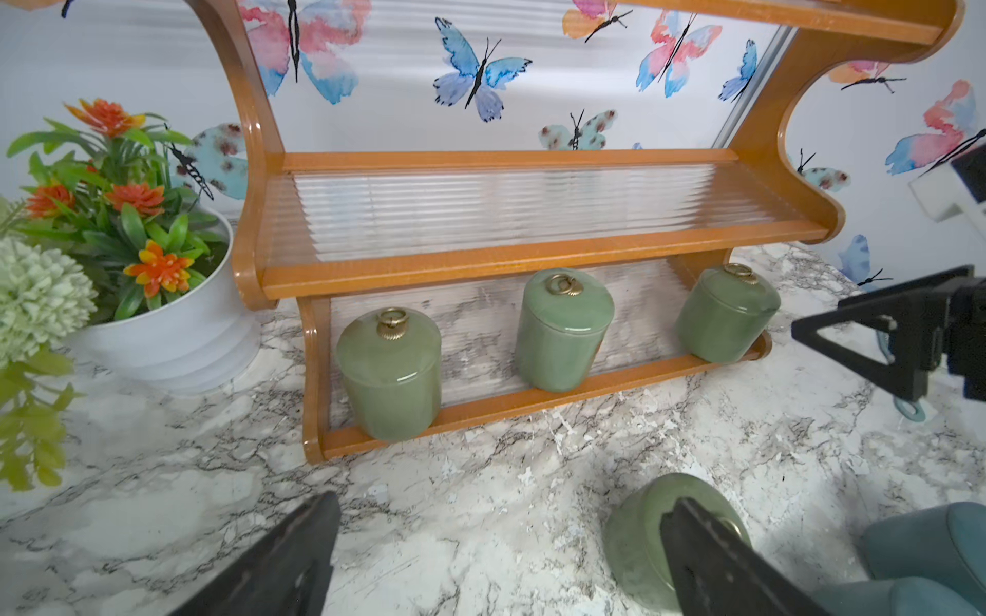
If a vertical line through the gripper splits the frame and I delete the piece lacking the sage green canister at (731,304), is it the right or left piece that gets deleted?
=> left
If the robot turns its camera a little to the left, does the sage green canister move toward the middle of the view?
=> no
